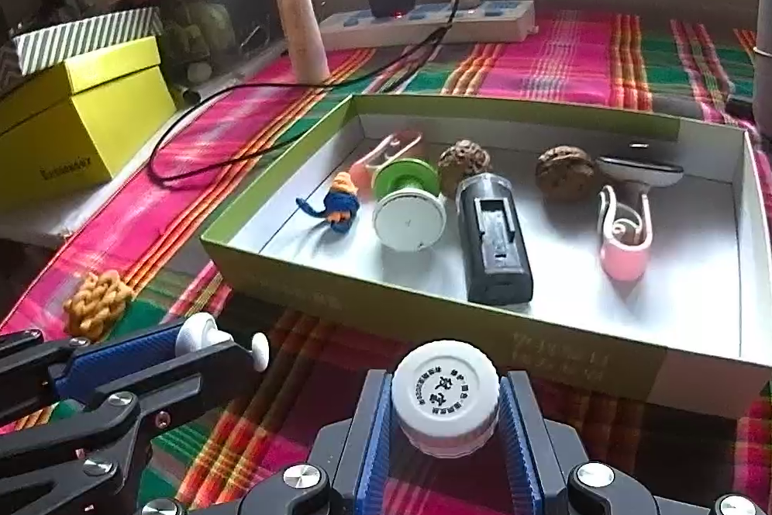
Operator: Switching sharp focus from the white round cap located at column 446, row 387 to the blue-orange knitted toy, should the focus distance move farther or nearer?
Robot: farther
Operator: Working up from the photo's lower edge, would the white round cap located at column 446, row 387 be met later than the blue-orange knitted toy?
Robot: no
